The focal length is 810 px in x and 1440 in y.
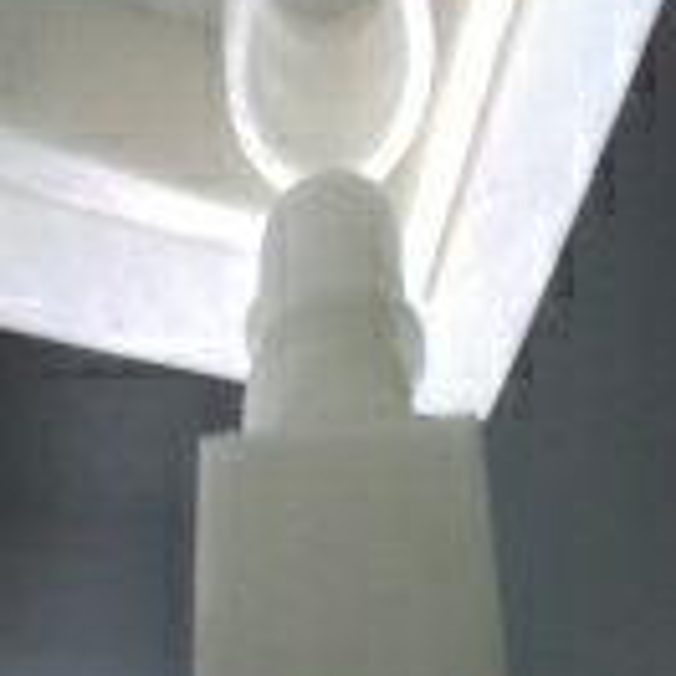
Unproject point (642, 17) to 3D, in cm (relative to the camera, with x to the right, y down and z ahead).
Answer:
(4.6, -2.7, 12.8)

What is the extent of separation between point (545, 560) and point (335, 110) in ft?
0.458

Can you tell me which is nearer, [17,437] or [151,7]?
[151,7]

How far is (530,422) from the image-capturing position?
21.8 centimetres

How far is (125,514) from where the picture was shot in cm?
22.5

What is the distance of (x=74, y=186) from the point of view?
13.4 cm

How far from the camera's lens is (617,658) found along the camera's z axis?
0.277m

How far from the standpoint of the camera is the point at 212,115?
143 millimetres

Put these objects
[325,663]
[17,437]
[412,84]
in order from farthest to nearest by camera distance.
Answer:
1. [17,437]
2. [412,84]
3. [325,663]

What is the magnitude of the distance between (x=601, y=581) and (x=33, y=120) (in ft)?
0.626

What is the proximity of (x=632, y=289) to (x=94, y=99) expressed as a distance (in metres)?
0.128

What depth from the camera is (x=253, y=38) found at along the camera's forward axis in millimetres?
127

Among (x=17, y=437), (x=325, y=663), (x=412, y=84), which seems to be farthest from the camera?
(x=17, y=437)

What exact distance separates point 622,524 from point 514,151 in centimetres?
12.6

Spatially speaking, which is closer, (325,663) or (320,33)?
(325,663)

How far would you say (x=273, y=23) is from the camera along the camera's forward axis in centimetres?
13.9

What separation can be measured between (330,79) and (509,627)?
0.156 m

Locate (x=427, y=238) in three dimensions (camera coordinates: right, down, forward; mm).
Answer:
(16, -10, 145)

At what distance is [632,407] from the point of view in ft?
0.714

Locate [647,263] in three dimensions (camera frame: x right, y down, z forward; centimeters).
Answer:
(7.3, -1.0, 19.5)

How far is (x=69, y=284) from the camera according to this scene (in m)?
0.143

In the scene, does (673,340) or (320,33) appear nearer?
(320,33)
